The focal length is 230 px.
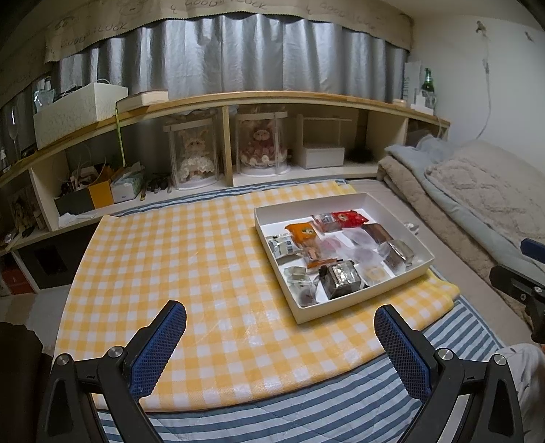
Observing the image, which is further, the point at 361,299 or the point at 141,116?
the point at 141,116

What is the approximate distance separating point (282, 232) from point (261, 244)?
0.207 feet

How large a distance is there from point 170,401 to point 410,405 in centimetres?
31.4

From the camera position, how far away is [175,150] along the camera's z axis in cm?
64.6

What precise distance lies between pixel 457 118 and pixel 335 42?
25.74 inches

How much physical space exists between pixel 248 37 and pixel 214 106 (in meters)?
0.454

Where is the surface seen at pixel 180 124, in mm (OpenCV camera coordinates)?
(-269, -286, 595)

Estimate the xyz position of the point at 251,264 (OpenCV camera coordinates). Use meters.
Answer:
(-0.040, 0.080, 0.426)

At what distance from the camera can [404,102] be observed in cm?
75.9

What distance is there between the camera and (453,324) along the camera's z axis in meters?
0.278

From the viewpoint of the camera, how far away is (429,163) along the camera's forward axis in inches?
24.68

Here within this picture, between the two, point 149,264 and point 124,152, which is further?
point 124,152

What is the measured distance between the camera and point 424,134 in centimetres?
84.5

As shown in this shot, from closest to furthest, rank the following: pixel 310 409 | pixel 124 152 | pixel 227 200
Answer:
pixel 310 409 < pixel 227 200 < pixel 124 152

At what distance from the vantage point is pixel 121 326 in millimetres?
277

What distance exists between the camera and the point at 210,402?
0.209 meters

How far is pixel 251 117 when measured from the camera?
0.656m

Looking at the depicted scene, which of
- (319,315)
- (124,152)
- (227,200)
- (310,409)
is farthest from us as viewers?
(124,152)

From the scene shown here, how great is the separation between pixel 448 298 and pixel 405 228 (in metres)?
0.191

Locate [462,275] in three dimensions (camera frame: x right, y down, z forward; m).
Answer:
(0.470, 0.126, 0.409)

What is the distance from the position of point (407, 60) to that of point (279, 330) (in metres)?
1.352

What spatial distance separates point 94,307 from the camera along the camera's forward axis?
0.290 meters
